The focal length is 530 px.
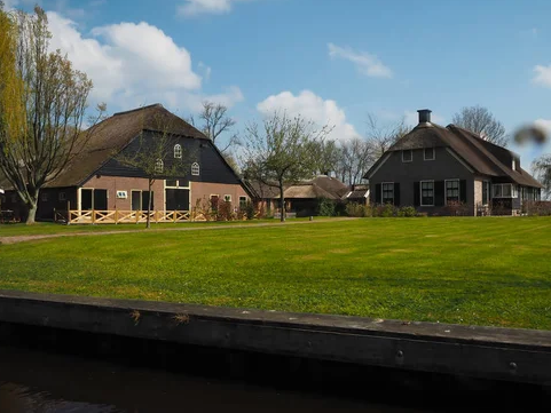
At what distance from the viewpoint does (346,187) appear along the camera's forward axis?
6810 cm

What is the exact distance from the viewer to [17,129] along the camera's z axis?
24.3 meters

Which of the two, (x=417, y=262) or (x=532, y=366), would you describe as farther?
(x=417, y=262)

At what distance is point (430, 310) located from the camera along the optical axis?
5.93 meters

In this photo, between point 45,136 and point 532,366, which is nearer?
point 532,366

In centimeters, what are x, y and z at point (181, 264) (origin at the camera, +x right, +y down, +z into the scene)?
(-183, 114, 1035)

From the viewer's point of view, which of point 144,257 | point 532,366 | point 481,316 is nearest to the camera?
point 532,366

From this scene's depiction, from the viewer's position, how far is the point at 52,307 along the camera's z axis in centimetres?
611

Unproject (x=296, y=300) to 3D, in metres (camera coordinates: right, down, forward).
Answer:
(0.26, 1.18, 6.61)

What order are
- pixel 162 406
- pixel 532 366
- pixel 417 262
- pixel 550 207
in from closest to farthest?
pixel 532 366
pixel 162 406
pixel 417 262
pixel 550 207

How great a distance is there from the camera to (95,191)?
3392 centimetres

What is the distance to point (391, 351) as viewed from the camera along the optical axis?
14.5 ft

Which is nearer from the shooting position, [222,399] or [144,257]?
[222,399]

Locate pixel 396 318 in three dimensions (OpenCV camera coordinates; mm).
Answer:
(1276, 1180, 5506)

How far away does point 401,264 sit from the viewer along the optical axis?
9.59m

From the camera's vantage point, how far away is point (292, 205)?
57158 millimetres

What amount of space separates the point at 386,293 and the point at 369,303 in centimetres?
74

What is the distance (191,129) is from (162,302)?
35.6m

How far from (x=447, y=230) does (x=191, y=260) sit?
11.2m

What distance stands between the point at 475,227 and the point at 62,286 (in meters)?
17.4

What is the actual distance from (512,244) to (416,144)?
27.6m

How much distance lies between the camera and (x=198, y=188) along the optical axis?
4068 centimetres

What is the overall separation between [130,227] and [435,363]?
2320 cm
